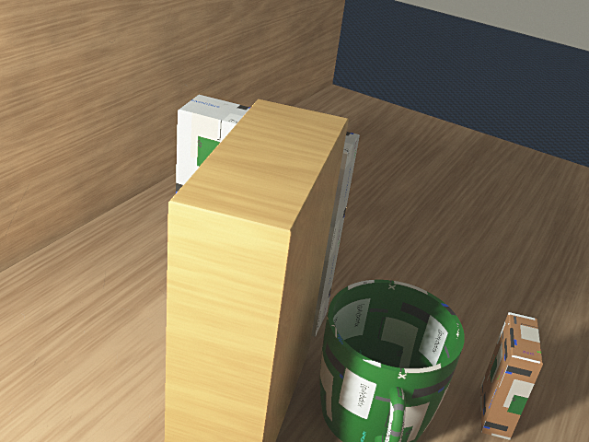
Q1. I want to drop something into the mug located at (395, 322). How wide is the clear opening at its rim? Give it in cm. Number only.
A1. 9

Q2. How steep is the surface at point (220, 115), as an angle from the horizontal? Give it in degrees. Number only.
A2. 2

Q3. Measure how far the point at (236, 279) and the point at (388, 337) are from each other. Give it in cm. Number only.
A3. 23

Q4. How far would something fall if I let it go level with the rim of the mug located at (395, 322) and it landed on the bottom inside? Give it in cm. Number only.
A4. 9

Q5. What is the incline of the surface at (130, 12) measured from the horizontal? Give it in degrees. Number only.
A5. 90

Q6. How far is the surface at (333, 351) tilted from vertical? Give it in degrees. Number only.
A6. 1

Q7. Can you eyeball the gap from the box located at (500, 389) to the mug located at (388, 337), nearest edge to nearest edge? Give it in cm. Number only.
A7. 4

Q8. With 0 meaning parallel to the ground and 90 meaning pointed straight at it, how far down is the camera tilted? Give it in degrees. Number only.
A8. 33

